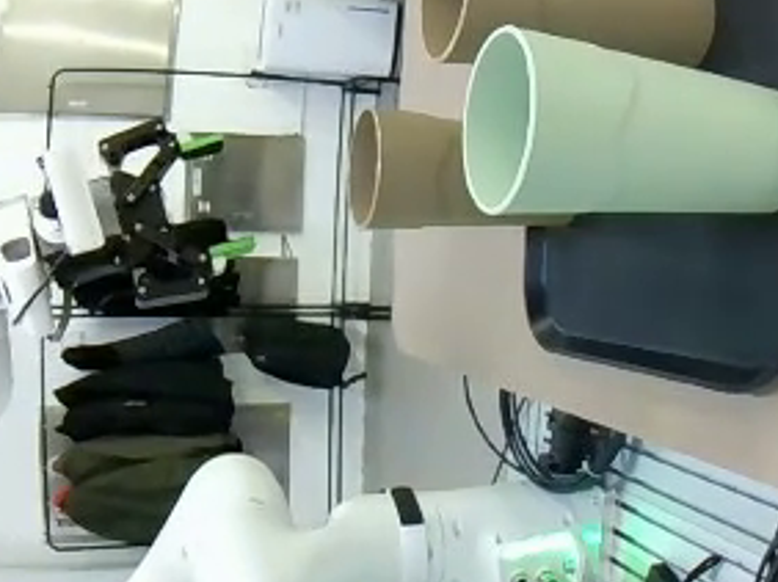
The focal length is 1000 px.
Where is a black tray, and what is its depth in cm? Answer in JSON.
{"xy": [693, 299], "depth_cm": 58.9}
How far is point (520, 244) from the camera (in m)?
0.825
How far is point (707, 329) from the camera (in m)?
0.577
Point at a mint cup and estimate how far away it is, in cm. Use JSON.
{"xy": [577, 128], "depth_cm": 42.0}
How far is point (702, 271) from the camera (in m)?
0.580
